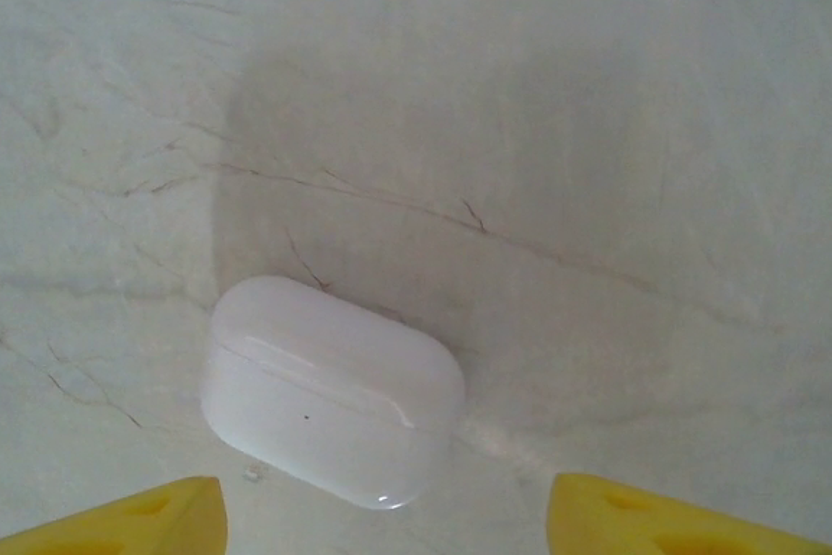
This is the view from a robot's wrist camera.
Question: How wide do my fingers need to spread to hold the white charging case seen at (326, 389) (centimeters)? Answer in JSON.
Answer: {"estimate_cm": 5.6}

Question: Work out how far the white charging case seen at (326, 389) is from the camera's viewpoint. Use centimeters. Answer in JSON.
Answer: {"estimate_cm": 12.0}

